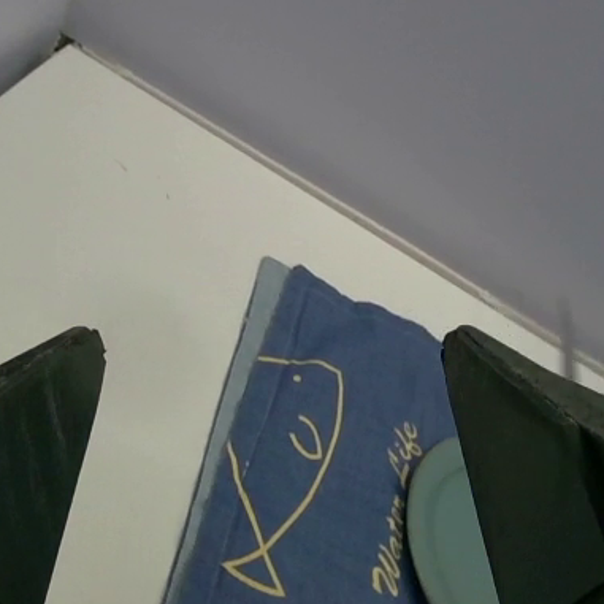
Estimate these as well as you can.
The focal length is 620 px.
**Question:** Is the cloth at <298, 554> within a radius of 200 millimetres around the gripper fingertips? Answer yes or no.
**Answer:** no

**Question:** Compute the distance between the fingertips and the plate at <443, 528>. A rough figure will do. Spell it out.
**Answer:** four hundred forty-seven millimetres

